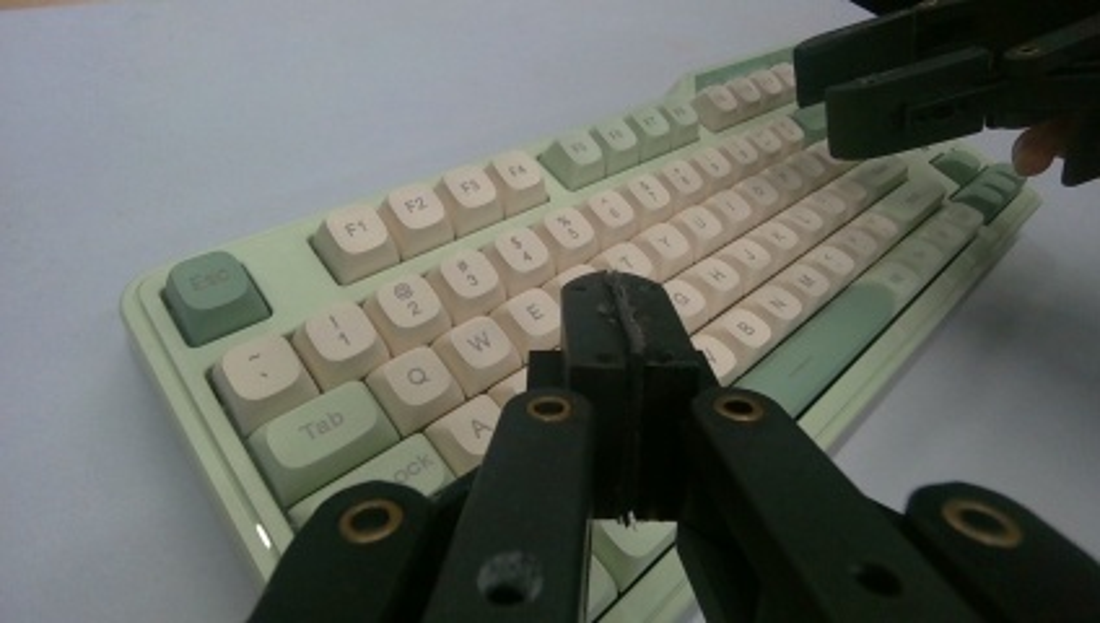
Prompt: For my lab report, what is the width of the key at <413, 388> (inches)?
Response: The key at <413, 388> is approximately 0.7 in in width.

Prompt: What's the z-distance of the key at <413, 388> from the camera (inches)?
Response: Seen from the camera, the key at <413, 388> lies at a depth of 5.2 in.

